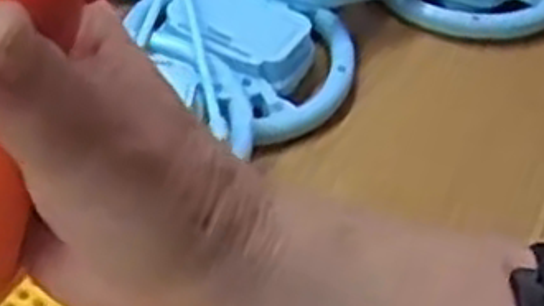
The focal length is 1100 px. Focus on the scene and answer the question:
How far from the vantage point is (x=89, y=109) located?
0.23 meters

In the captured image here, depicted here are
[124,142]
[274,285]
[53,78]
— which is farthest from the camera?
[274,285]

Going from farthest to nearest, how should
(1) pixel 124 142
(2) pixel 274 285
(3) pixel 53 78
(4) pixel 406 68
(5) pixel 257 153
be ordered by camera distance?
(4) pixel 406 68 > (5) pixel 257 153 > (2) pixel 274 285 > (1) pixel 124 142 > (3) pixel 53 78

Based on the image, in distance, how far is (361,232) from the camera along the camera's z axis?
293 mm

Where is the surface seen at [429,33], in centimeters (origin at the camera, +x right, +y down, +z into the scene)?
(7.5, -5.7, 53.2)

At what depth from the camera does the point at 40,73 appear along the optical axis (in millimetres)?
214

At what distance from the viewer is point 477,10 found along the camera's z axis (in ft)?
1.75

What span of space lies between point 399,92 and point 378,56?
0.066ft

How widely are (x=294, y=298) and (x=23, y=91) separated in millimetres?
101

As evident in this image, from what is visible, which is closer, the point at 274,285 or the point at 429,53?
the point at 274,285

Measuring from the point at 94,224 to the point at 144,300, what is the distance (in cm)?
3.8

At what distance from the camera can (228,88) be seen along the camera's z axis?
1.482 ft

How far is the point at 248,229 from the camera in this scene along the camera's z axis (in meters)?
0.27

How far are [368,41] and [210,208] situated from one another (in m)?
0.28

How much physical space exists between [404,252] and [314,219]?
1.05 inches

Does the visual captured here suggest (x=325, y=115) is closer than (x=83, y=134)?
No

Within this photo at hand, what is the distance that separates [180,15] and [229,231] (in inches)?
8.91

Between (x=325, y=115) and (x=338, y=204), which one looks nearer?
(x=338, y=204)

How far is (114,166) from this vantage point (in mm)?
240

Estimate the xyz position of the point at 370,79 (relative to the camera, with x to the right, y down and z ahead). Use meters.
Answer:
(0.046, -0.035, 0.520)

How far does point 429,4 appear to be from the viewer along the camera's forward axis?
527 millimetres

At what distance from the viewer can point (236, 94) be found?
0.45m

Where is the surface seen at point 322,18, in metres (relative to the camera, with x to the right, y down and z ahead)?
(0.023, -0.062, 0.505)
